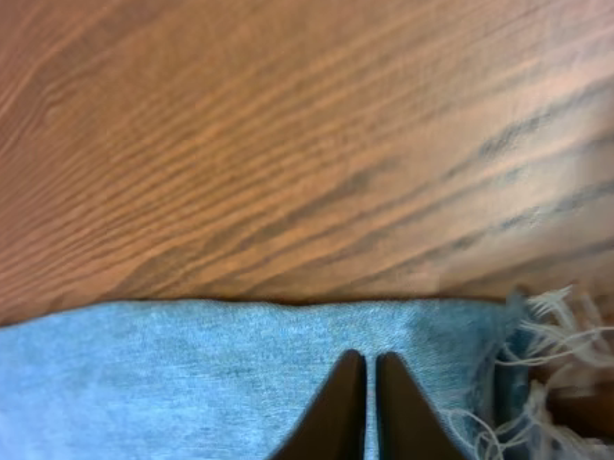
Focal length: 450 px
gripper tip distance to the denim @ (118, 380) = 15.6cm.
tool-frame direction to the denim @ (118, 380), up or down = Down.
